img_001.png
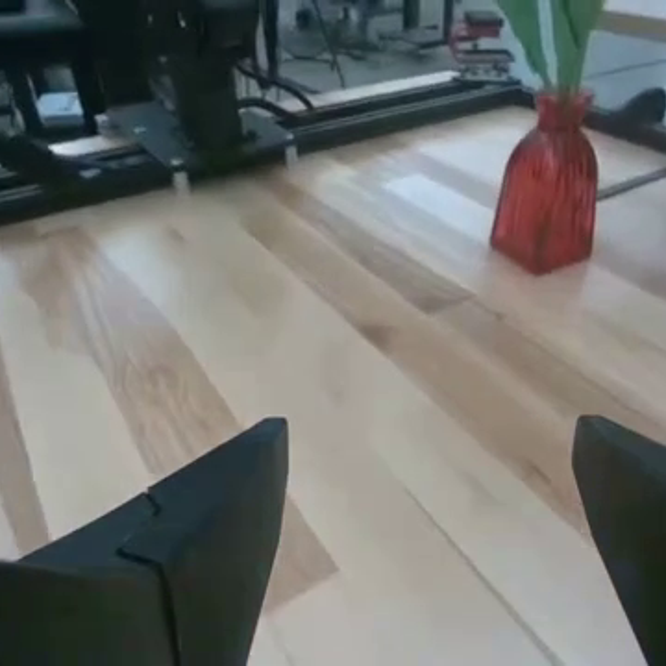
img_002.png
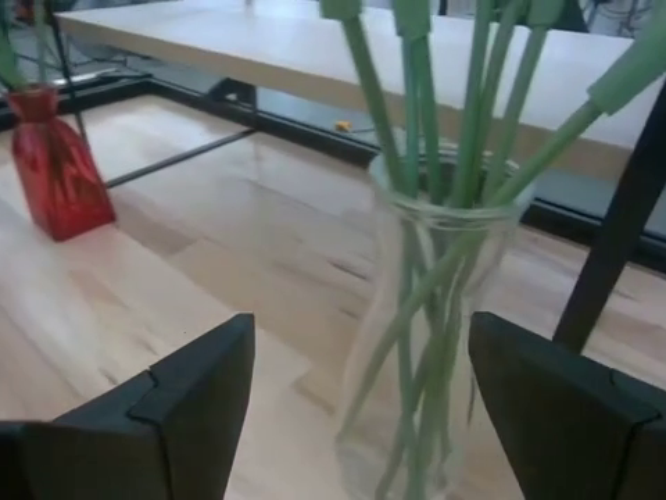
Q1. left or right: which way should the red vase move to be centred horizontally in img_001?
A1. Left

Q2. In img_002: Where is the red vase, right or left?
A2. Left

